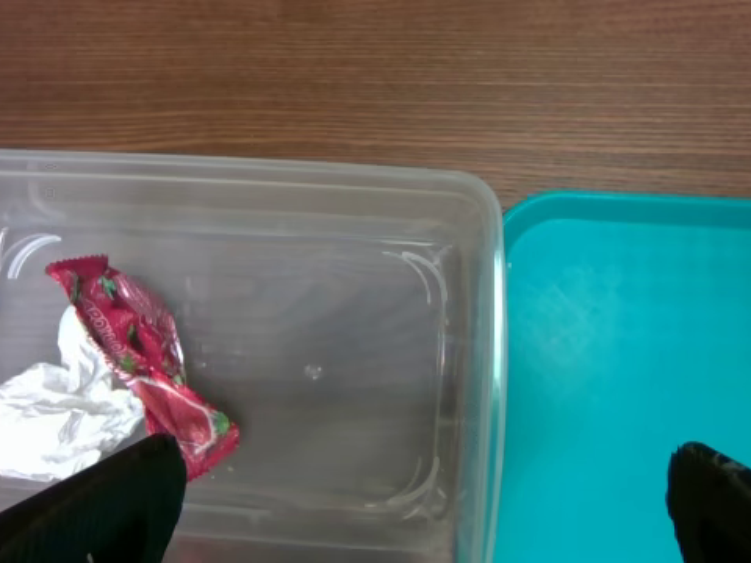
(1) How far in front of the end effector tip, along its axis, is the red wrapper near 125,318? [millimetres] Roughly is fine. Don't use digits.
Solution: one hundred sixty-three millimetres
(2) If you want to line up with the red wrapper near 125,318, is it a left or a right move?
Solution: left
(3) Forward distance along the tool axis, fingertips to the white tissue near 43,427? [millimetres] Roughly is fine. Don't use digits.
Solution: one hundred twenty-two millimetres
